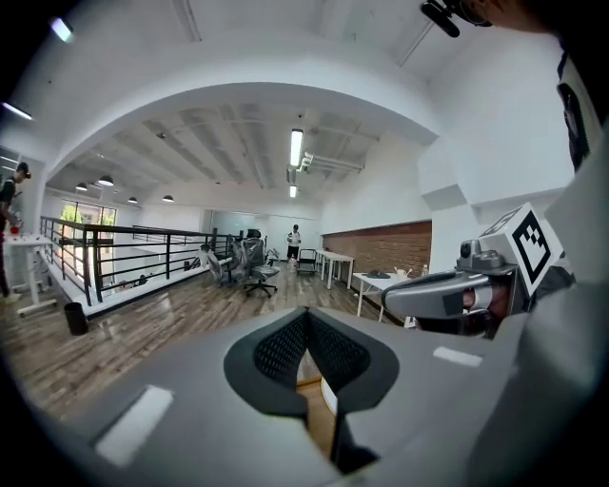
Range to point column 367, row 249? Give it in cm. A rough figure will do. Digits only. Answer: 277
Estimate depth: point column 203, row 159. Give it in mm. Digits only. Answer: 3912
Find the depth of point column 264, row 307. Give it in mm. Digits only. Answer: 2028
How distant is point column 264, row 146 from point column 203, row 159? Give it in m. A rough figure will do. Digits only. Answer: 2.49
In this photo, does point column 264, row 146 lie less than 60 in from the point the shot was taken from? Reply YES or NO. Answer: NO
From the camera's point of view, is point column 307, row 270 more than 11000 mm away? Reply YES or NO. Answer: NO
